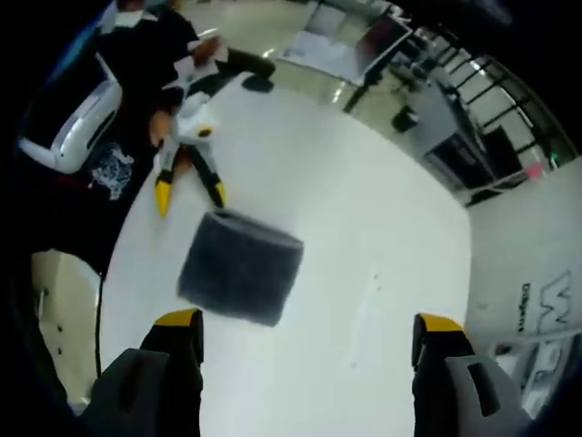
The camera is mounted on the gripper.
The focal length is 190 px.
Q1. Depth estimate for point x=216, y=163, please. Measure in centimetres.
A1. 38 cm

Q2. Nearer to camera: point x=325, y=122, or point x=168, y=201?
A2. Point x=168, y=201

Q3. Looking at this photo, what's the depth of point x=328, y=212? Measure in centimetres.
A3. 44 cm

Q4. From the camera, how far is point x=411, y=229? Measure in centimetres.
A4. 52 cm

